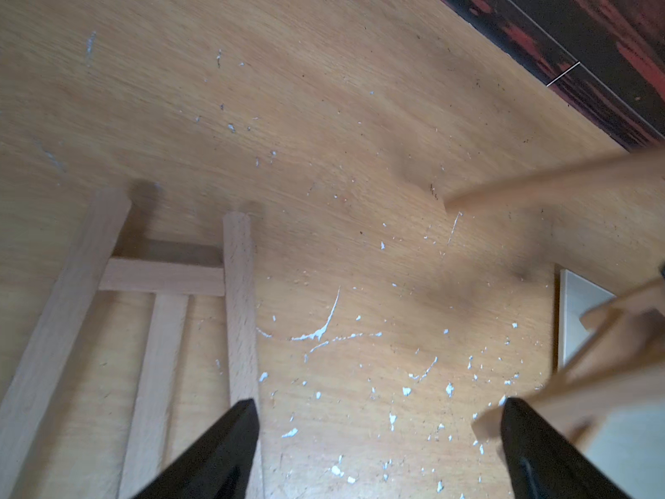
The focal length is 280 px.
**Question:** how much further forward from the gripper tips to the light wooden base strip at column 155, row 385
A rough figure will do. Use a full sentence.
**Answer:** In the pointing direction, the distance still to close between the jaws and the light wooden base strip at column 155, row 385 is 6 centimetres.

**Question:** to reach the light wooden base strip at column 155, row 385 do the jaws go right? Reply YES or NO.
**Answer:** NO

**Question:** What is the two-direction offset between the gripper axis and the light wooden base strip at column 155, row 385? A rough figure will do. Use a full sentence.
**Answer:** The alignment correction needed for the light wooden base strip at column 155, row 385 in gripper coordinates is 14 centimetres to the left and 6 centimetres down.

